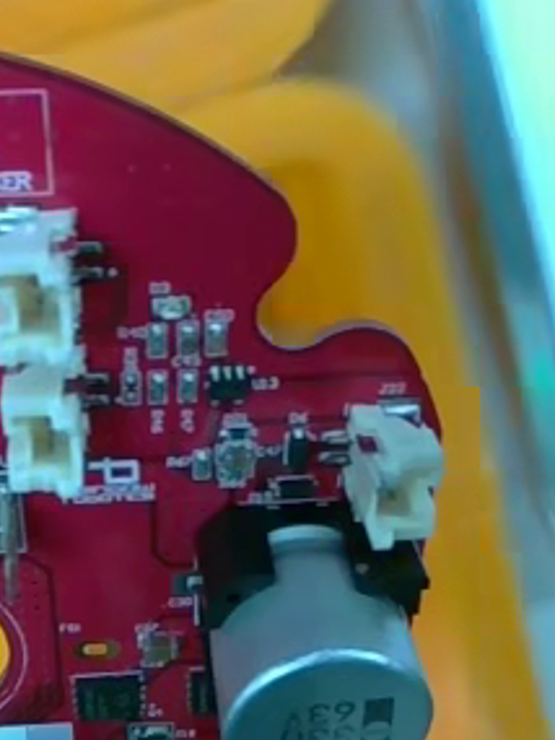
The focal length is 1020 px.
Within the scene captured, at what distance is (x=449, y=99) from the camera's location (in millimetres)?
244

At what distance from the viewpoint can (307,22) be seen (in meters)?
0.176

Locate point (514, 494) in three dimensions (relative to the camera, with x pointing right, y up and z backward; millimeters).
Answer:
(63, -33, -281)

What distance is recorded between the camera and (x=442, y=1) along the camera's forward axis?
0.784ft

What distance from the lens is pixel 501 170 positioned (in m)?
0.254

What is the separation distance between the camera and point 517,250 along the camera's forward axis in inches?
10.13

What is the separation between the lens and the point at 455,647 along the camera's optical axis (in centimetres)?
21.3

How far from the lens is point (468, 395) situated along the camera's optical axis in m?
0.199

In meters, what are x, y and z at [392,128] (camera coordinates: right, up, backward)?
(0.020, 0.043, -0.185)

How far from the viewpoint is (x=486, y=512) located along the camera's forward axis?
0.206m

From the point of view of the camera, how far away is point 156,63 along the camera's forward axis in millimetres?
172

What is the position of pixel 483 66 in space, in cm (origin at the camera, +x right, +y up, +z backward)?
(4.9, 7.3, -25.2)
